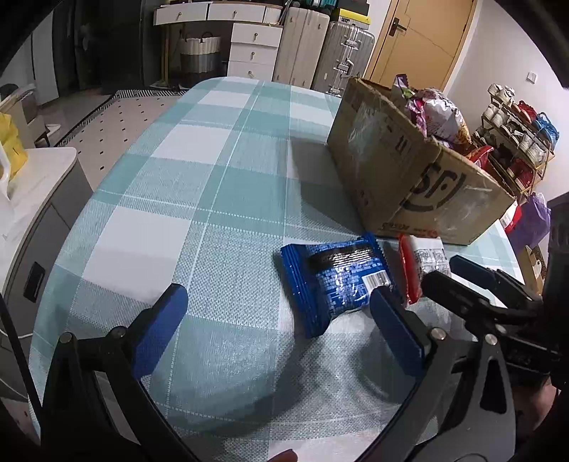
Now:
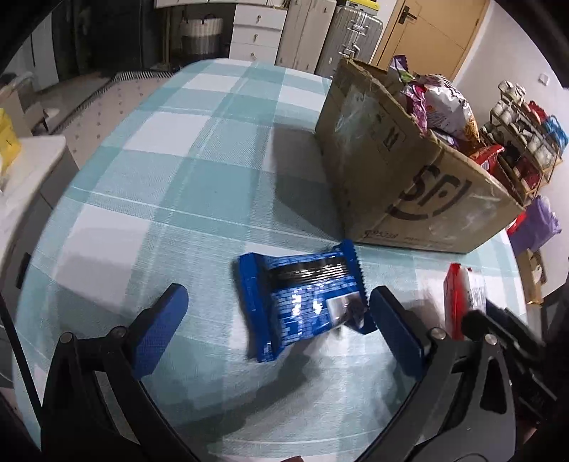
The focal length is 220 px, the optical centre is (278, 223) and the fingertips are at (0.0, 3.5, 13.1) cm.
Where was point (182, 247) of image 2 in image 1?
[224, 243]
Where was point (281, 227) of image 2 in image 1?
[310, 224]
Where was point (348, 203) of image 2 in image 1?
[366, 201]
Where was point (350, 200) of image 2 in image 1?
[367, 199]
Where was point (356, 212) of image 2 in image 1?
[372, 209]
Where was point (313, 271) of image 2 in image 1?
[348, 254]
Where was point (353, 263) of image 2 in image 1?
[376, 249]
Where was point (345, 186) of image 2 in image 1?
[361, 188]
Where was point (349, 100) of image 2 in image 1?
[360, 115]
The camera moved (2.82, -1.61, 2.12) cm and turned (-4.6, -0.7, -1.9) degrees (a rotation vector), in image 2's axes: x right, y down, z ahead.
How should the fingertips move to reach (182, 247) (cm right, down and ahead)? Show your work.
In image 1: (224, 243)
Lens distortion: too large to triangulate
Estimated depth ≈ 14.2 cm
Right of the camera ≈ -6.7 cm
Down from the camera ≈ 1.7 cm
Offset = (right, down, depth) − fingertips = (-6.7, 1.7, 14.2) − (0.0, 3.5, 13.1) = (-6.7, -1.8, 1.1) cm
Between the fingers? no
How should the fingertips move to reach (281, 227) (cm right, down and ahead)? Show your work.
In image 1: (310, 224)
Lens distortion: small
Corrected for the turn = (310, 224) rotated by (4.6, 0.7, 1.9) degrees = (313, 207)
Disparity in x = 313 − 281 = 32 px
Pixels from centre = 313 − 278 = 35 px
Depth = (focal length × move right − pixels from centre × move ahead) / disparity = (220 × 2.82 − 35 × 2.12) / 32 = (620.4 − 74.2) / 32 = 546.2 / 32 = 17.1 cm
Right of the camera = (x − centre x) × depth / focal length = (281 − 278) × 17.1 / 220 = 0.2 cm
Down from the camera = (y − centre y) × depth / focal length = (227 − 223) × 17.1 / 220 = 0.3 cm
Offset = (right, down, depth) − fingertips = (0.2, 0.3, 17.1) − (0.0, 3.5, 13.1) = (0.2, -3.2, 4.0) cm
Between the fingers? no
